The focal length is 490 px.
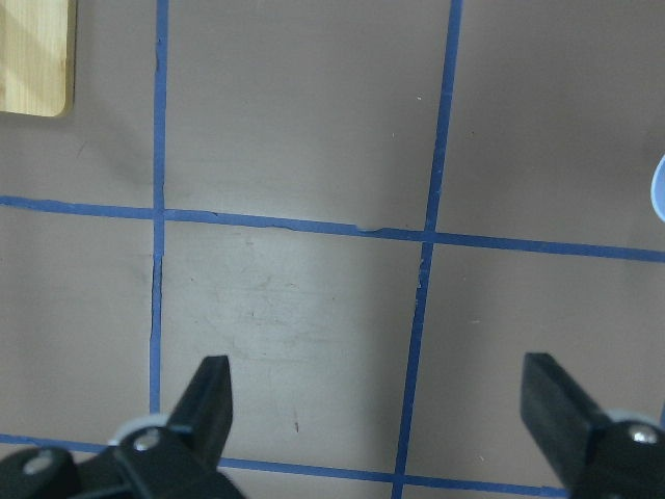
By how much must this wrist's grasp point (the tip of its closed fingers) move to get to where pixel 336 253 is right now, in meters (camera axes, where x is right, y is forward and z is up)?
(-0.016, 0.270, 0.034)

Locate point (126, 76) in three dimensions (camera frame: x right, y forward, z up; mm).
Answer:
(-180, 407, 144)

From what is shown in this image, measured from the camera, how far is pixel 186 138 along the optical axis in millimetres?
415

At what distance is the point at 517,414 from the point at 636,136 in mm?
265

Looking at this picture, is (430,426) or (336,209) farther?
(430,426)

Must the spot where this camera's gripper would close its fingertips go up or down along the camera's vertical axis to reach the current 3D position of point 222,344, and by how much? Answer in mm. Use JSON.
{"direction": "down", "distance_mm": 51}

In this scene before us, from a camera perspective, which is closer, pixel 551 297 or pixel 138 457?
pixel 138 457

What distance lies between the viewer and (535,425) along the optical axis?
13.4cm

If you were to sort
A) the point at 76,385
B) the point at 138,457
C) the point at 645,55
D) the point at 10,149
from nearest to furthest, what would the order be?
the point at 138,457 → the point at 645,55 → the point at 10,149 → the point at 76,385

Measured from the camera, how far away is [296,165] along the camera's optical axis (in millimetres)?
416

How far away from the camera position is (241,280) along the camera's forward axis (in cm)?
43.6

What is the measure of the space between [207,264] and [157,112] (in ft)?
0.447

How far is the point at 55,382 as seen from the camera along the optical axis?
18.10 inches

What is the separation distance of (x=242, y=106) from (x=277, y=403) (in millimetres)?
271

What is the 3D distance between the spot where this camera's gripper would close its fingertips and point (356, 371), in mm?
299

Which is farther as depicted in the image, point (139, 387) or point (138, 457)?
point (139, 387)

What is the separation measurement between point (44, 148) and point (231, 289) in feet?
0.663

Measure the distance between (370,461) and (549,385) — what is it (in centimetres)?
38.0

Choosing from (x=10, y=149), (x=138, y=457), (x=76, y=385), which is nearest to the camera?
(x=138, y=457)

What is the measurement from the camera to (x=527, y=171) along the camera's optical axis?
411 mm

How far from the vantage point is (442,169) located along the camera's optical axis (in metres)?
0.413

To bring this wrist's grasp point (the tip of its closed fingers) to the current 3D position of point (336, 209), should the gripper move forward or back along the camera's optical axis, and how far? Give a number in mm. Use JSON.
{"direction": "forward", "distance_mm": 263}

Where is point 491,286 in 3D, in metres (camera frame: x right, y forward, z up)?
(0.133, 0.430, -0.034)

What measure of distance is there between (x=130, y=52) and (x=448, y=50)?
26.3 centimetres

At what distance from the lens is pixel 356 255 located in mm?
429

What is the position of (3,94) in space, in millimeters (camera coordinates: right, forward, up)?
(-284, 406, 129)

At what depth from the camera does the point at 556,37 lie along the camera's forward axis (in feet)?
1.282
